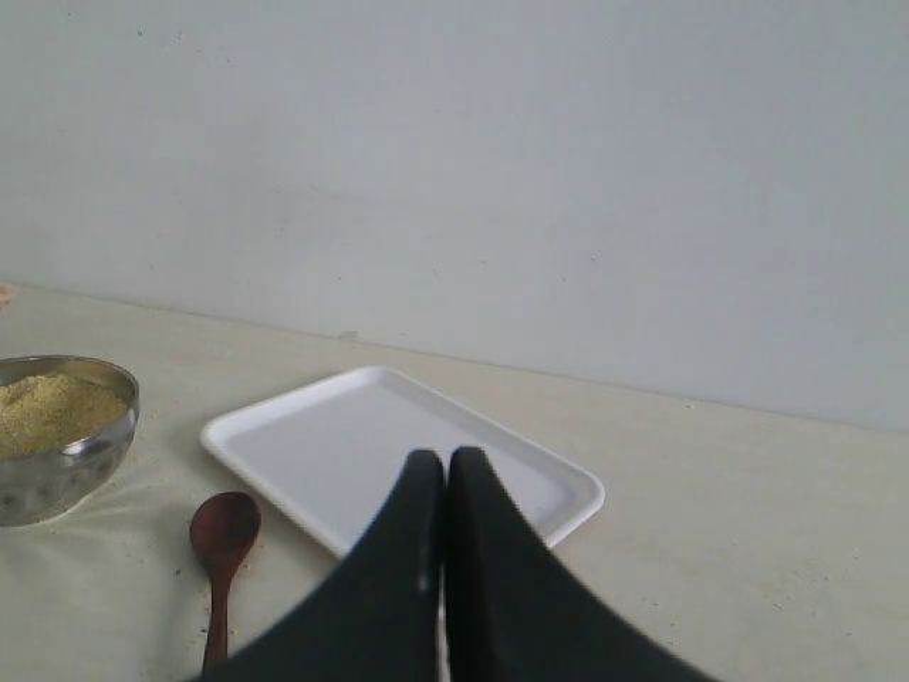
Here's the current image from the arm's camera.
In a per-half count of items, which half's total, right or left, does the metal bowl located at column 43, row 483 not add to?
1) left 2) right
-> 2)
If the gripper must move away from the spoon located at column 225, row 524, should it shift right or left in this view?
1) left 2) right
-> 2)
